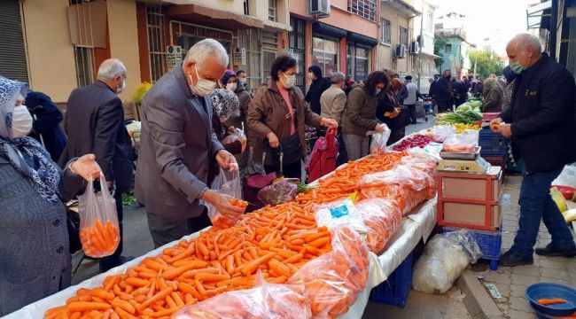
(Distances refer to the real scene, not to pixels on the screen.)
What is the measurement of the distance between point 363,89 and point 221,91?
2111 mm

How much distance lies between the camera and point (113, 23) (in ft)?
26.9

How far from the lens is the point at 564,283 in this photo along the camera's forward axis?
11.7ft

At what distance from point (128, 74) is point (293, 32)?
804 centimetres

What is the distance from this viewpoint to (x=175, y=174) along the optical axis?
2445mm

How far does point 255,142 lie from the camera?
4809mm

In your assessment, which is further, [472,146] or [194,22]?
[194,22]

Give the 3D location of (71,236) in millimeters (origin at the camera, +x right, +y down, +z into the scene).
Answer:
(-1196, 423, 2270)

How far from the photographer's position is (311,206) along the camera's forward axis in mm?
3303

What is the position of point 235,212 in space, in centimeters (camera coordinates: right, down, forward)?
(-31, 31, 240)

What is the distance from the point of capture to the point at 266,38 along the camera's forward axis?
13.7 m

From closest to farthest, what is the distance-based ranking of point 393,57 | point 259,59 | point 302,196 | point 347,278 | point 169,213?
point 347,278, point 169,213, point 302,196, point 259,59, point 393,57

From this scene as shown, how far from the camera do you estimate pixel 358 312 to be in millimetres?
2355

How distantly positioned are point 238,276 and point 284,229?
0.65 metres

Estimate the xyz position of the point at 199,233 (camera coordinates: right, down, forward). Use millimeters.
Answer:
(-611, 513, 2850)

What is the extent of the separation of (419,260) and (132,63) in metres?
7.38

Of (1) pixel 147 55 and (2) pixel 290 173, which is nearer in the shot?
(2) pixel 290 173

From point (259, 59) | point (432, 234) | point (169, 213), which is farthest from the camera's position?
point (259, 59)

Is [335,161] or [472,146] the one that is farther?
[335,161]

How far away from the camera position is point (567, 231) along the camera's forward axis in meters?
3.94

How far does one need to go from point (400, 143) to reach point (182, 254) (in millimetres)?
4904

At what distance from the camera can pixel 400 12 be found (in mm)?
26797

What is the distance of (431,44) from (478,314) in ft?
119
